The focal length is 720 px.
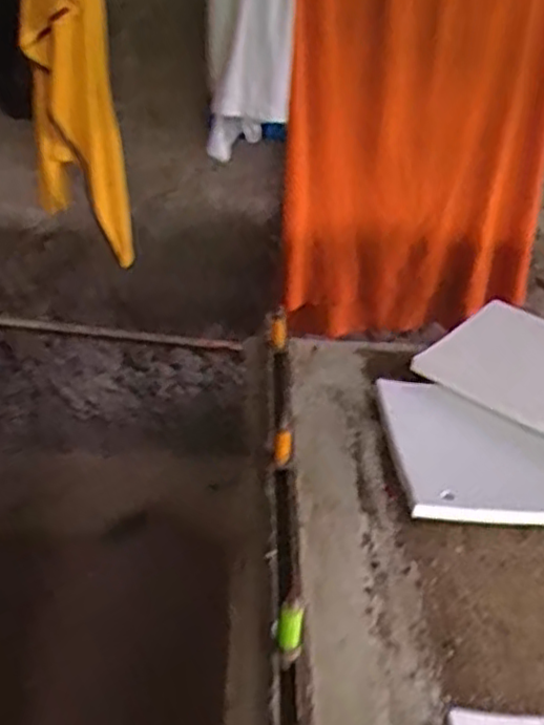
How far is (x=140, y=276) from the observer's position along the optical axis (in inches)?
64.24

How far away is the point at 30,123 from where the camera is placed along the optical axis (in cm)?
138.0

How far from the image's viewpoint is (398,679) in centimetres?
50.7

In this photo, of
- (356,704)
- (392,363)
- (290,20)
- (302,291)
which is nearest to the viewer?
(356,704)

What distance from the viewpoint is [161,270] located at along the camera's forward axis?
1626 mm

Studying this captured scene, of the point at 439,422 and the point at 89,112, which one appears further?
the point at 89,112

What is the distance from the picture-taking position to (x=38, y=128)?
4.364 ft

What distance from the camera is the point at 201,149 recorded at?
1541mm

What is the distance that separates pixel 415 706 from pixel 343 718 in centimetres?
4.9

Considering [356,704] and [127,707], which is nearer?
[356,704]

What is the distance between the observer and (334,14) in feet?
4.20

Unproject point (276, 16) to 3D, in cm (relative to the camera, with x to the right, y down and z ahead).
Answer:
(0.9, -61.9, 125.9)

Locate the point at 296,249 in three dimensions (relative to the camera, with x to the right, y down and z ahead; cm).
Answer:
(5.3, -24.3, 153.3)

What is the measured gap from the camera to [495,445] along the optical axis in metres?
0.71

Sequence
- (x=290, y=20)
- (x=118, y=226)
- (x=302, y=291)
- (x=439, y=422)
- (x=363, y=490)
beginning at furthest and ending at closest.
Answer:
(x=302, y=291) > (x=118, y=226) > (x=290, y=20) > (x=439, y=422) > (x=363, y=490)

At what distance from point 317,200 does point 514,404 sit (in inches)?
31.57

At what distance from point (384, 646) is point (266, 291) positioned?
1252 millimetres

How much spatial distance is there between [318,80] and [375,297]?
47.7 centimetres

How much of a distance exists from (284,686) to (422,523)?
212 mm

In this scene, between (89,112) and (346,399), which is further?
(89,112)

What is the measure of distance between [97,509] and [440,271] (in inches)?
43.23

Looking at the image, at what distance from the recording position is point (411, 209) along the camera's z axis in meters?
1.45

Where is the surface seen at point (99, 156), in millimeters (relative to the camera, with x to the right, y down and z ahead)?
(-340, -405, 1385)
